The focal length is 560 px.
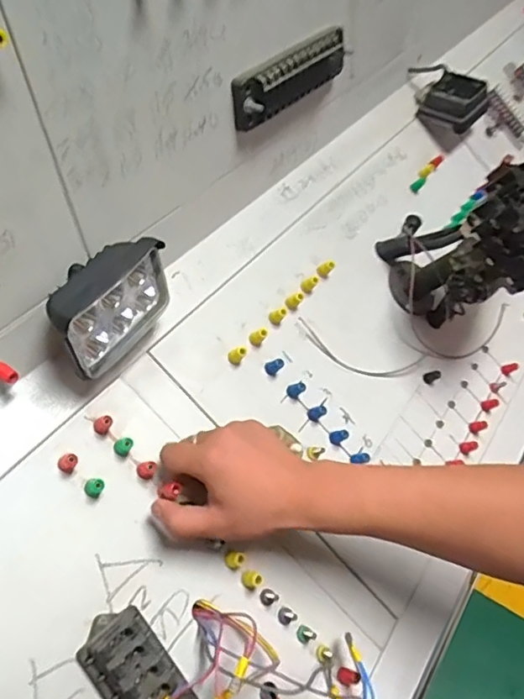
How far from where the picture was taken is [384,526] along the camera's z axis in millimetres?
436

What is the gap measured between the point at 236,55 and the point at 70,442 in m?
0.376

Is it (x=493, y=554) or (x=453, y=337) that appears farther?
(x=453, y=337)

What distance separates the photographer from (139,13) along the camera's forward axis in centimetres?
42.3

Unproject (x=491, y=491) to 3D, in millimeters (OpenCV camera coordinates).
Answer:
(177, 110, 430)

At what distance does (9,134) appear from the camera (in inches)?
14.77

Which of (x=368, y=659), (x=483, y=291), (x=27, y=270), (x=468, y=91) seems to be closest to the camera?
(x=27, y=270)

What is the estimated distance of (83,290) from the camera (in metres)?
0.434

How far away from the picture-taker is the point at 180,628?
0.454 metres

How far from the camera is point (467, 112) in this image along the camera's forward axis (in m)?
0.820

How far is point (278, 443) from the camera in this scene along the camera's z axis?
47.5 centimetres

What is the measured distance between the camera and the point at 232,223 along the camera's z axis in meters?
0.592

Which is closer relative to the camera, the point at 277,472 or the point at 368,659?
the point at 277,472

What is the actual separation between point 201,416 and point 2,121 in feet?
0.929

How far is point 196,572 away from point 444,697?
4.032ft

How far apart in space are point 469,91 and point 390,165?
173 mm

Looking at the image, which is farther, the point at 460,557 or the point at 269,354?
the point at 269,354

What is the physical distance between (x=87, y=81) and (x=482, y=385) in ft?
1.874

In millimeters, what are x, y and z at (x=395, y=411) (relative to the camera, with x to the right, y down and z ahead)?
(151, 70, 633)

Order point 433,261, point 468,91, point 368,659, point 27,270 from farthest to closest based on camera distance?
point 468,91 > point 433,261 > point 368,659 > point 27,270

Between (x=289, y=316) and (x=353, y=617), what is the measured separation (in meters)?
0.303

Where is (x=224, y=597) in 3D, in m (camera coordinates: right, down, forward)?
(-0.032, 0.212, 0.477)

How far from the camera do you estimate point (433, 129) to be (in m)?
0.852
